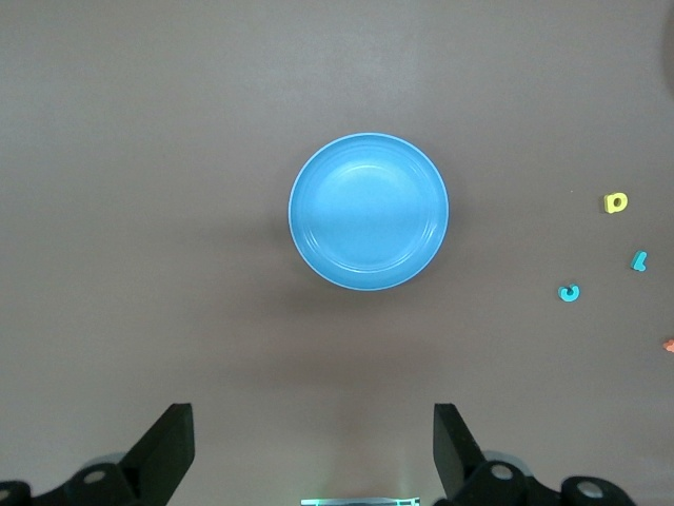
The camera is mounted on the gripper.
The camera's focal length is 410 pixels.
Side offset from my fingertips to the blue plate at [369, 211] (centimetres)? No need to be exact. right 5 centimetres
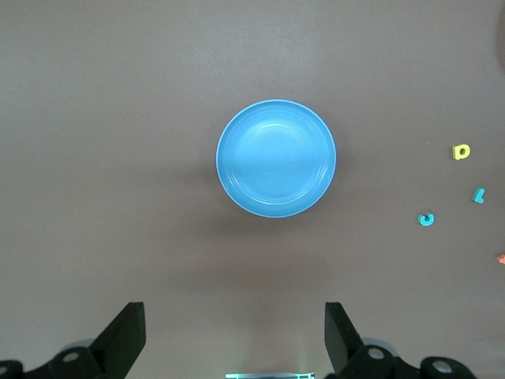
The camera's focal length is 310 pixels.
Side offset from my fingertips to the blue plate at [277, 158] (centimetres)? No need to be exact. right 5 centimetres
